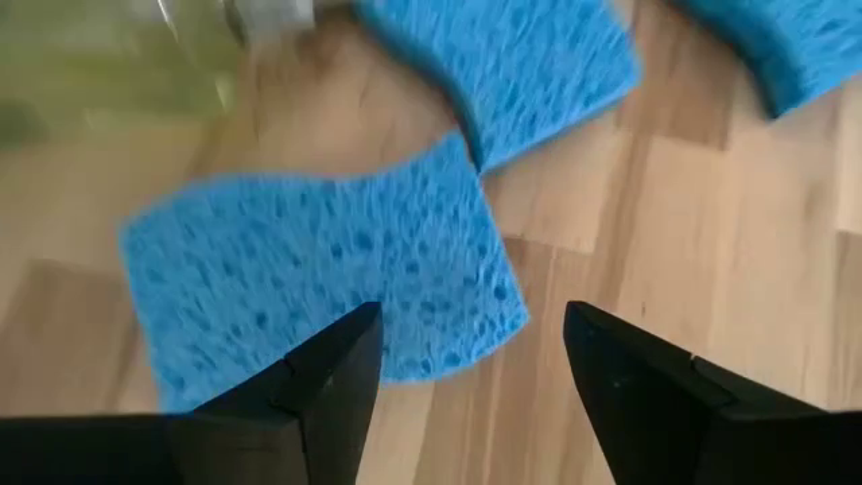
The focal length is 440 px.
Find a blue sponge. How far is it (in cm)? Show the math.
Pixel: (261, 251)
Endpoints: (139, 314), (502, 244)
Size in pixels = √((502 - 139)² + (314 - 244)²) = 370 px
True size ≈ 10.3 cm
Depth = focal length × true size / size in pixels = 440 × 10.3 / 370 = 12.2 cm
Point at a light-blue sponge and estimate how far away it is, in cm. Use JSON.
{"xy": [795, 38], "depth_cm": 15.3}
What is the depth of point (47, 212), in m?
0.138
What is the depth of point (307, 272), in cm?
12.4
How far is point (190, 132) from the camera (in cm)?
14.6
